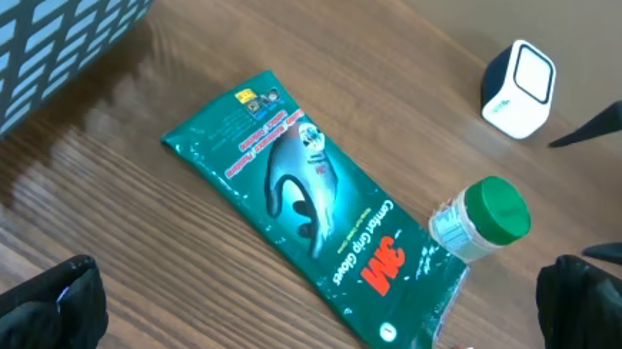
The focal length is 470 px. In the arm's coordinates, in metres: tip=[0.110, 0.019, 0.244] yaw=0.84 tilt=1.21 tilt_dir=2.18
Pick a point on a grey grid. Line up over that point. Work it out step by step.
Grey grid: at (27, 63)
Going straight down, the gripper lands: below the image
Offset right in the image ~ -0.102 m
Offset up in the image ~ 0.159 m
Image right, in the arm's axes = (cos(yaw), sin(yaw)) = (cos(0.84), sin(0.84)) = (0.667, 0.745)
Image up, in the arm's axes = (-sin(yaw), cos(yaw)) = (-0.745, 0.667)
Move = offset right * image right + offset up * image up = -0.102 * (0.667, 0.745) + 0.159 * (-0.745, 0.667) = (-0.186, 0.030) m
New position = tip + move = (0.110, 0.019) + (-0.186, 0.030) = (-0.076, 0.049) m
Length of the move = sqrt((-0.186)**2 + 0.030**2) = 0.188 m
Lined up already (within 0.02 m)? 0.188 >= 0.02, so no
